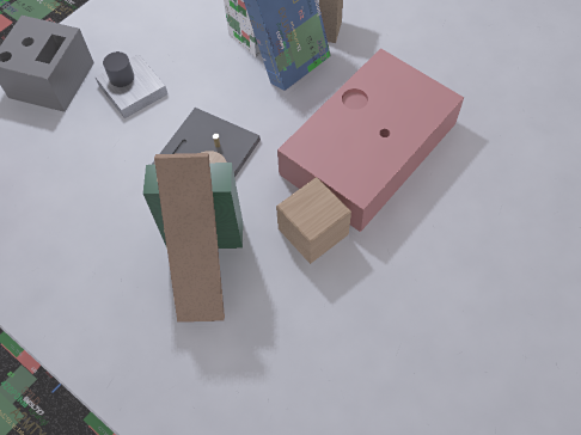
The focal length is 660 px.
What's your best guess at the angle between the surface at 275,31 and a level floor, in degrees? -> 72
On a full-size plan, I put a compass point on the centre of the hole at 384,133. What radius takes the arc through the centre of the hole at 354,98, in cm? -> 5.7
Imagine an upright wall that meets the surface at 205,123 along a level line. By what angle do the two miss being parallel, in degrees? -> 90
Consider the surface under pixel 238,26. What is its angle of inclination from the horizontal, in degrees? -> 90
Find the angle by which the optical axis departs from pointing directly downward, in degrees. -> 28
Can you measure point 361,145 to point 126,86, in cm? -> 30.1
